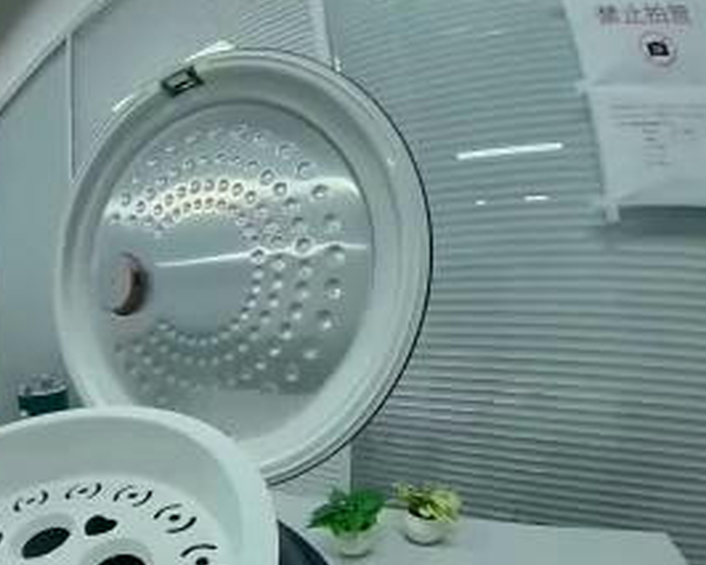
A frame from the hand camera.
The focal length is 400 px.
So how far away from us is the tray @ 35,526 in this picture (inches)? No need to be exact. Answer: 5
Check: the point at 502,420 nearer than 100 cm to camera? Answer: Yes
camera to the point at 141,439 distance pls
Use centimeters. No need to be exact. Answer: 14
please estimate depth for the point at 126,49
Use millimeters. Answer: 1277
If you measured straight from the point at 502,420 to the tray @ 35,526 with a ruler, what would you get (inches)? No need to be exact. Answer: 33
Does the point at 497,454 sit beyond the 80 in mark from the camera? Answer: No
